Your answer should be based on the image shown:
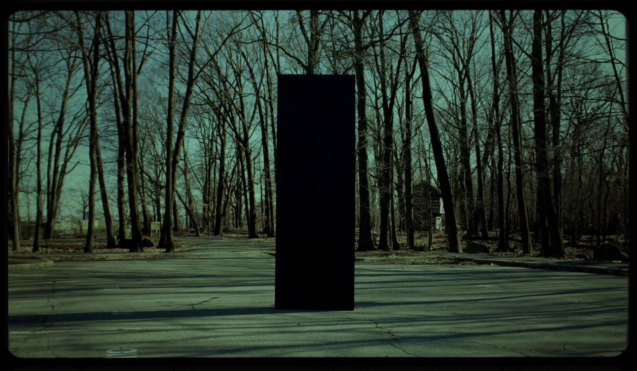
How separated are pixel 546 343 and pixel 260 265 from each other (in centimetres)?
1039

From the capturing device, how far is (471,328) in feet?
19.9

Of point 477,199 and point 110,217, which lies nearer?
point 110,217

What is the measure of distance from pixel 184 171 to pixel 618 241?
3034 centimetres

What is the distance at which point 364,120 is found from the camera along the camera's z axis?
19641 millimetres

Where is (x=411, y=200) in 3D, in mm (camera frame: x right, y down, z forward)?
(4459, 716, 23766)

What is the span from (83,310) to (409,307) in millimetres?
4827

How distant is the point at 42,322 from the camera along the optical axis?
6.36 metres

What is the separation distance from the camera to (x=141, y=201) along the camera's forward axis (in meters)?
34.1

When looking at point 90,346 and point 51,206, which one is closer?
point 90,346

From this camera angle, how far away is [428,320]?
6.53 metres

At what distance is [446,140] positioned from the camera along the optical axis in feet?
98.7

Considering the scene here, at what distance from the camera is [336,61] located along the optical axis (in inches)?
741

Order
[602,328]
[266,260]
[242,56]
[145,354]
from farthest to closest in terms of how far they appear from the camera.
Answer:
1. [242,56]
2. [266,260]
3. [602,328]
4. [145,354]

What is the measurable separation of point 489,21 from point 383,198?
390 inches

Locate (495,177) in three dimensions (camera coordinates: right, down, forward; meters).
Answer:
(13.74, -0.63, 38.47)

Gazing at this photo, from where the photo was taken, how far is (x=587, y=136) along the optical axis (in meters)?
14.9

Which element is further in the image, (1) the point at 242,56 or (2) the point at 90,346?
(1) the point at 242,56

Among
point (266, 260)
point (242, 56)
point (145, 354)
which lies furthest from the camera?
point (242, 56)

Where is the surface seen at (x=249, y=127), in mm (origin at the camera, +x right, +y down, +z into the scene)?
(-4867, -4081, 34906)

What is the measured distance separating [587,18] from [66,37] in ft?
52.0

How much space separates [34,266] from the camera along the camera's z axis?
42.7 ft

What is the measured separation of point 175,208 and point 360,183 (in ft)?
87.1
